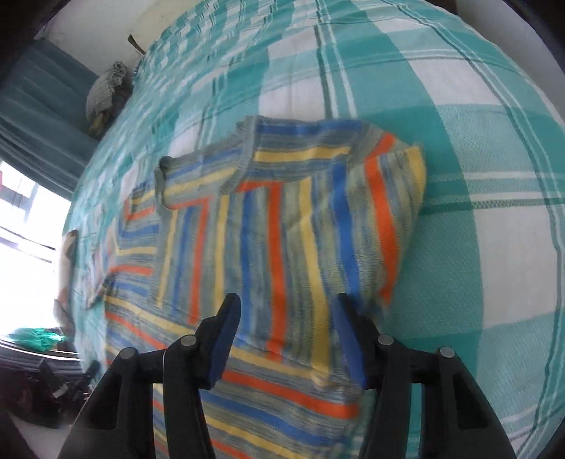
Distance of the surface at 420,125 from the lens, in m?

0.130m.

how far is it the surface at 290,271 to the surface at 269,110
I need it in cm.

17.5cm.

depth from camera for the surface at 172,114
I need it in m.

0.318m.

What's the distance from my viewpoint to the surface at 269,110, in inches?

8.1in.

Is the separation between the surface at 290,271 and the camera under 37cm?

Yes.

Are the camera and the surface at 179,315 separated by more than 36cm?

No.

